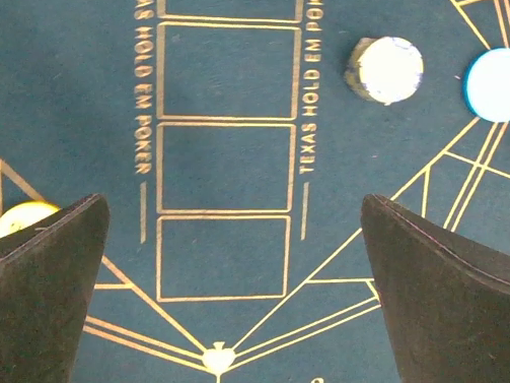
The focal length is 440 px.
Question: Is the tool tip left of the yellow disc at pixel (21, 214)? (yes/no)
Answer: No.

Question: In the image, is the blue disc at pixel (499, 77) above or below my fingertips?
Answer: Above.

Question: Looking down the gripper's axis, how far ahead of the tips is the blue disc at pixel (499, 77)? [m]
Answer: 0.144 metres.

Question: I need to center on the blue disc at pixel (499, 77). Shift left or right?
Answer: Right.

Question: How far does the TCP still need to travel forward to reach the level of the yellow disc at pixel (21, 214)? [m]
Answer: 0.060 metres.

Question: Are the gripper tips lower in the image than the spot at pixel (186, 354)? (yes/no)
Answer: No.

